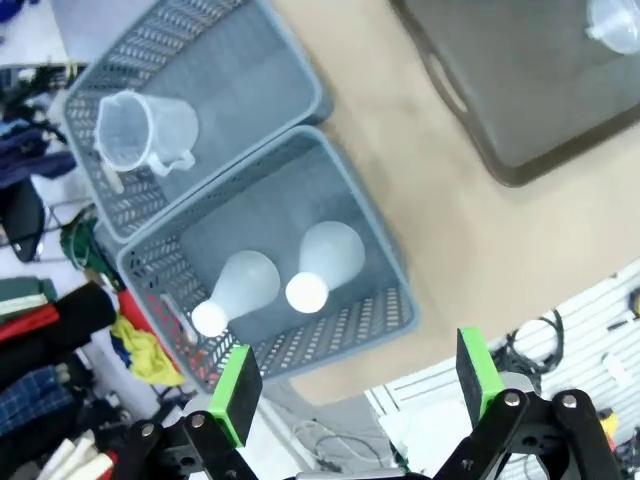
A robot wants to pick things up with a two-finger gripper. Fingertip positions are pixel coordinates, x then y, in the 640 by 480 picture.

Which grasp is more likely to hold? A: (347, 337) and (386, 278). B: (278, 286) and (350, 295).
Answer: B

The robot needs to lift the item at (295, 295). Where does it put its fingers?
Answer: [[299, 243], [342, 310]]

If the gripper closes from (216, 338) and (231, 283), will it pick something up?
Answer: Yes

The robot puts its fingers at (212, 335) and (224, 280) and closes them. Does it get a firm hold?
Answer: Yes

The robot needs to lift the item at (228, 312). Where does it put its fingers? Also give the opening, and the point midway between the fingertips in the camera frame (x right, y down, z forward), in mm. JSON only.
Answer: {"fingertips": [[188, 298], [245, 335]], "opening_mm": 81, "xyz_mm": [-123, 83, 405]}

